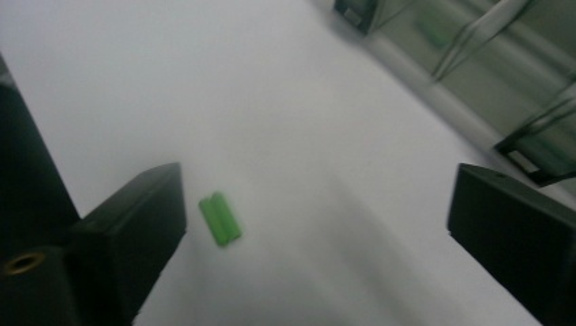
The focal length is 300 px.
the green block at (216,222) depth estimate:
14.6 centimetres.
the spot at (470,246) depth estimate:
8.4 centimetres.
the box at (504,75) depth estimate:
16.2 centimetres.
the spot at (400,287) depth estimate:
13.5 centimetres.
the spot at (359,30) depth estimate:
17.0 centimetres.
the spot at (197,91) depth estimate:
17.6 centimetres.
